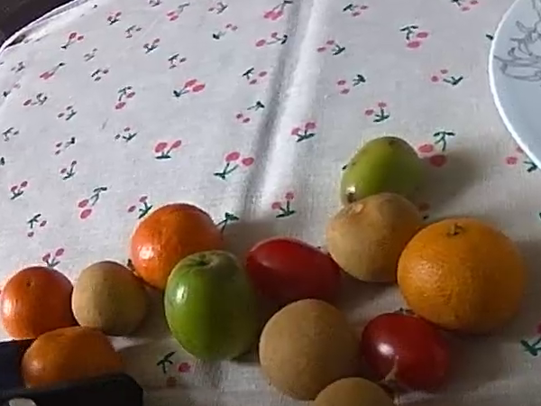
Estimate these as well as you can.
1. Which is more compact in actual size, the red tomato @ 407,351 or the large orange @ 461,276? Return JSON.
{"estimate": "red tomato"}
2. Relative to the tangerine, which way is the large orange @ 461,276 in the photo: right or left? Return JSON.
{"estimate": "right"}
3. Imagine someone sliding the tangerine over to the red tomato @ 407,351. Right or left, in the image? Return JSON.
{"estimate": "right"}
